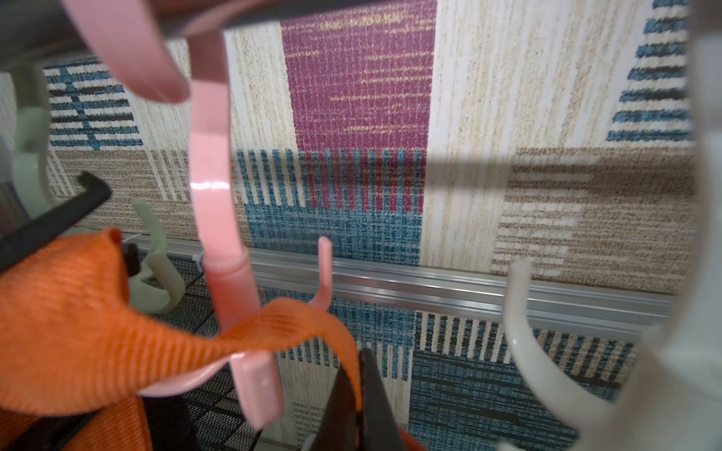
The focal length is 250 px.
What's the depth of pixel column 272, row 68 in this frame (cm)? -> 24.3 centimeters
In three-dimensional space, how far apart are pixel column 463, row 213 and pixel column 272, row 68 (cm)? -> 23.0 centimeters
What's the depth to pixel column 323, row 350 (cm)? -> 40.0 centimeters
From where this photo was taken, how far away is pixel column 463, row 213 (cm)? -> 26.0 centimeters
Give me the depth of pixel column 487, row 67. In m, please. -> 0.207 meters
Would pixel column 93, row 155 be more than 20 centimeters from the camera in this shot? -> yep
